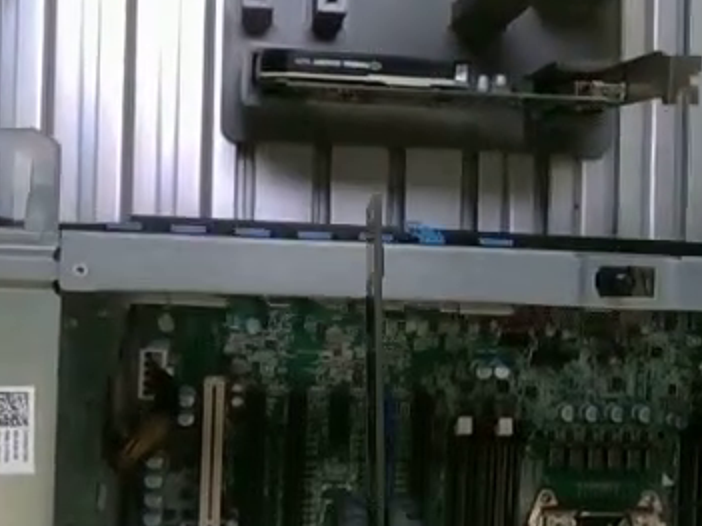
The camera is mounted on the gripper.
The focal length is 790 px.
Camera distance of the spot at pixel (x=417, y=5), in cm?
40.8 centimeters.
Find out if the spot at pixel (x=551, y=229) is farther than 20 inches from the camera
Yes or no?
No.
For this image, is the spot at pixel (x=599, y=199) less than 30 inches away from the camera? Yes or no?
Yes.
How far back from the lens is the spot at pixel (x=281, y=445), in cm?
38.3 centimeters.
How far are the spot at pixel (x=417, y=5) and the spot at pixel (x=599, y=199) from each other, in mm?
143 millimeters.
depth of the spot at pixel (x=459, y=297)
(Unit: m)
0.243 meters.
